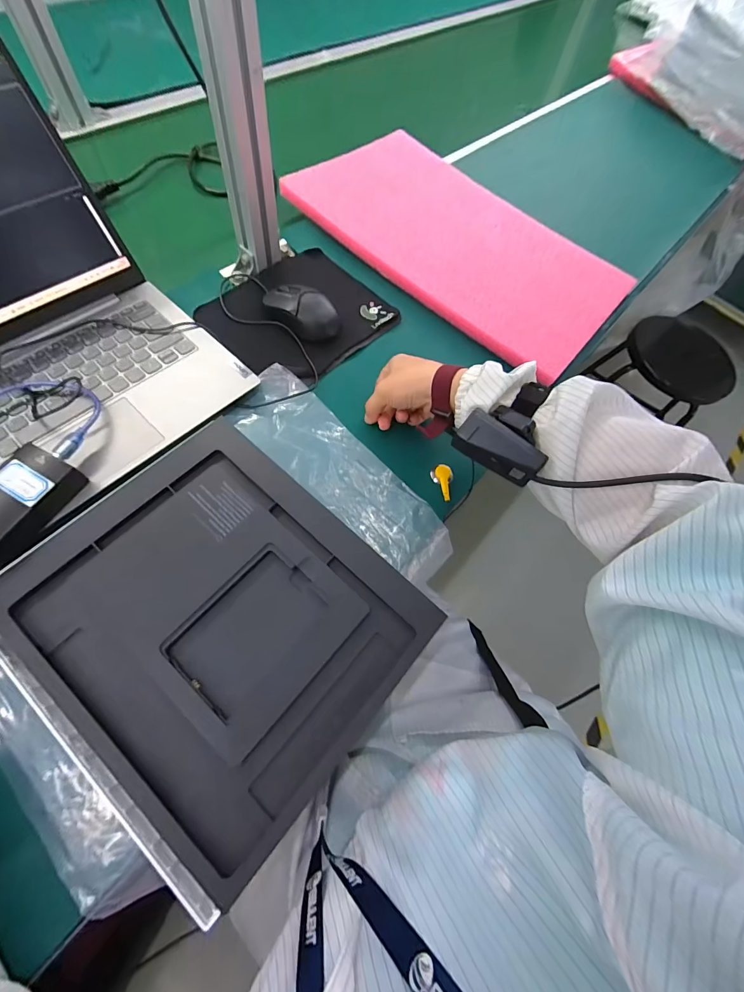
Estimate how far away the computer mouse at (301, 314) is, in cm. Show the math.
Endpoints: (271, 289), (337, 335)
Real size: about 10.0 cm
Size in the image = sqrt((337 - 271)^2 + (335 - 289)^2) = 80 px
Focal length: about 370 px
Depth = focal length * real size / size in the image = 370 * 10.0 / 80 = 46.2 cm
